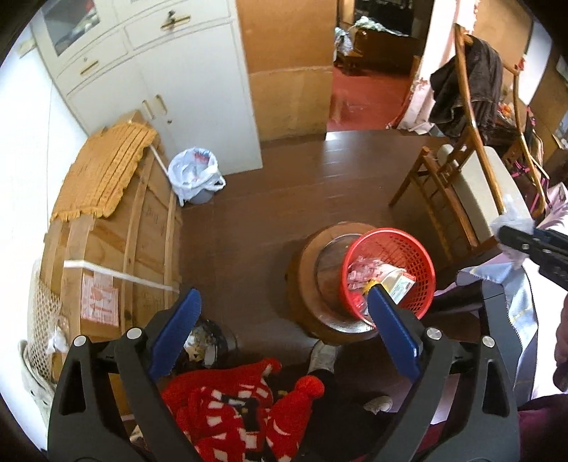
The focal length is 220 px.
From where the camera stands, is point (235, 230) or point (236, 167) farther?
point (236, 167)

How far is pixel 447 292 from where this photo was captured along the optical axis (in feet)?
1.363

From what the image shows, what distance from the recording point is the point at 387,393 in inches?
26.89

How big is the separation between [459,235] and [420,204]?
0.529m

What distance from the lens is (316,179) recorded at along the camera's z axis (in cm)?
122.1

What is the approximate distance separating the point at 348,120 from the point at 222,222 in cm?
143.2

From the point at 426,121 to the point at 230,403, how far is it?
2125 mm

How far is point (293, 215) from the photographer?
1.104 m

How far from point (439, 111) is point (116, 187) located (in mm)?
1173

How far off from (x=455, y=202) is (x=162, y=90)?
4.048ft

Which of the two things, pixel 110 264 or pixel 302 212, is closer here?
pixel 110 264

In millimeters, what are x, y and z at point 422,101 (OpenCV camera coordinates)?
(1100, -1002, 1265)

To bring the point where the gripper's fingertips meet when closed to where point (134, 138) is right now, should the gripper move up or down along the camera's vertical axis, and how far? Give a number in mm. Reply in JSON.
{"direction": "up", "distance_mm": 360}

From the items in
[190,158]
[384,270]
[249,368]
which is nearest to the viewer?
[384,270]

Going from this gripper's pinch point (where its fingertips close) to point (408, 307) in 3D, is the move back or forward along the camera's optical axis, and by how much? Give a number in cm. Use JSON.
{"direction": "forward", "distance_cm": 27.4}

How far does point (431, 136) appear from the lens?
1509 mm

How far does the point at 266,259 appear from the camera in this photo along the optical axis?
3.281ft

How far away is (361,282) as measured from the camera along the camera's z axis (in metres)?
0.447

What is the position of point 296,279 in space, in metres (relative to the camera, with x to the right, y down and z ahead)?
(0.032, 0.138, 0.571)

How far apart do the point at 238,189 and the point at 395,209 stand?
34.86 inches

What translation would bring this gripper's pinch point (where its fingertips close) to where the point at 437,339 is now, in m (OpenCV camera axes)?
(0.058, 0.007, -0.071)

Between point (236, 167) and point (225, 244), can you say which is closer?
point (225, 244)

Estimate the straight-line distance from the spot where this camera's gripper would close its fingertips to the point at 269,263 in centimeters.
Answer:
87.3

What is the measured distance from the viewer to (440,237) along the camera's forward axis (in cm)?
73.1

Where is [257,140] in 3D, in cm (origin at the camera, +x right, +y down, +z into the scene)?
(-14.2, -45.1, 106.6)

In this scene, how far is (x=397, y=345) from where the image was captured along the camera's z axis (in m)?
0.070

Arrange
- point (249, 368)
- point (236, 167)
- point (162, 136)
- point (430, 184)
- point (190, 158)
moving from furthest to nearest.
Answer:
1. point (236, 167)
2. point (190, 158)
3. point (162, 136)
4. point (430, 184)
5. point (249, 368)
